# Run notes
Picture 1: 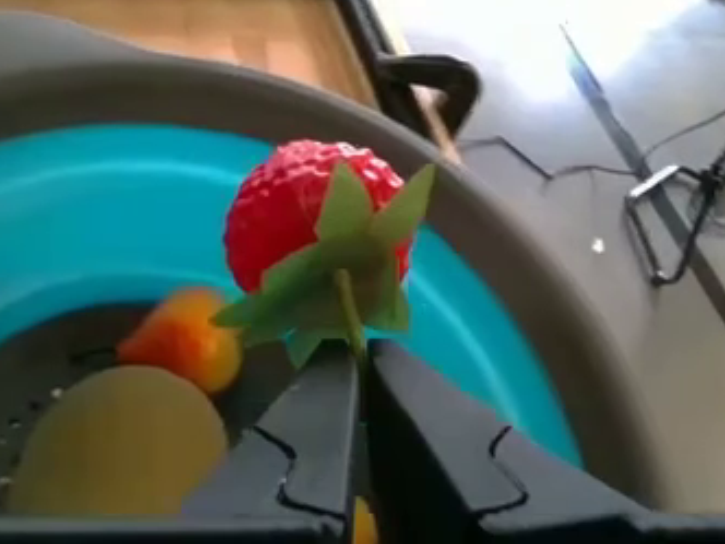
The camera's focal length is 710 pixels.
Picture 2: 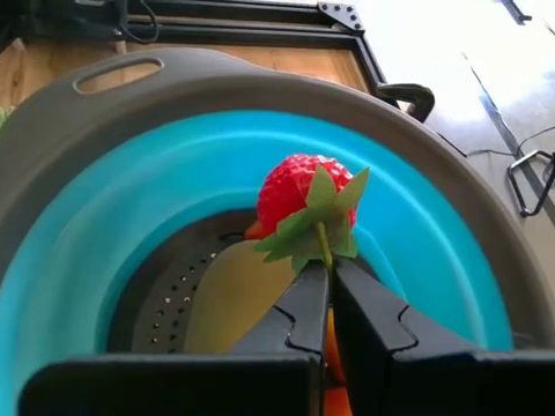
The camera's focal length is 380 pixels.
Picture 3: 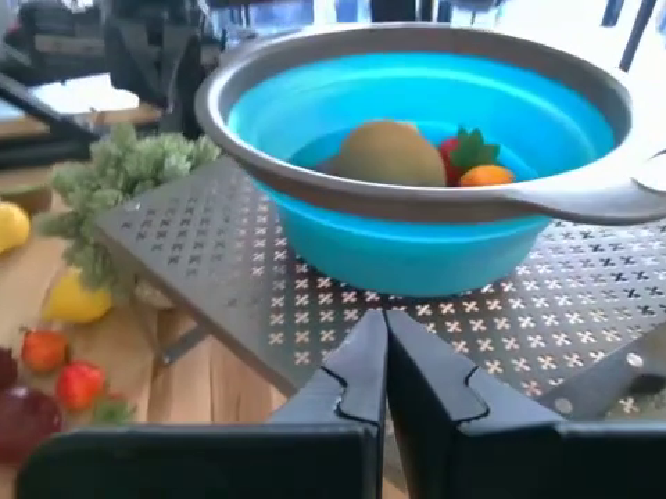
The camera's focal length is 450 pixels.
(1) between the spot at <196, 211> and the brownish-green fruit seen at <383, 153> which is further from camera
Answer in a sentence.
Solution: My answer is the spot at <196, 211>.
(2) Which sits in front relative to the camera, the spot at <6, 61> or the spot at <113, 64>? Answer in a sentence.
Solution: It's the spot at <113, 64>.
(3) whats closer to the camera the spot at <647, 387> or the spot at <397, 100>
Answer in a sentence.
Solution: The spot at <647, 387> is closer.
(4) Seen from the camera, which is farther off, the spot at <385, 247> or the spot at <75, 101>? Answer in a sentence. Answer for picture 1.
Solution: My answer is the spot at <75, 101>.
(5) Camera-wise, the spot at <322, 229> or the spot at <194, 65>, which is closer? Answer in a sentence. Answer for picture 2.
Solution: That's the spot at <322, 229>.
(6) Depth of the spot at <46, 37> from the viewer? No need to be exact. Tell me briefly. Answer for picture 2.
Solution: Estimated at 44 cm.
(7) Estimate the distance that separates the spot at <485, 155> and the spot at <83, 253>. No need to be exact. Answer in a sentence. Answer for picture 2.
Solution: It's about 193 cm.
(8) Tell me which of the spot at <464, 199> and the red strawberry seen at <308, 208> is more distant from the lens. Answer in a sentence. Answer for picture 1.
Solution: The spot at <464, 199> is deeper.
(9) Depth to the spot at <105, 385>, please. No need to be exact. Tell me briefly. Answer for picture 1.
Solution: Around 15 cm.
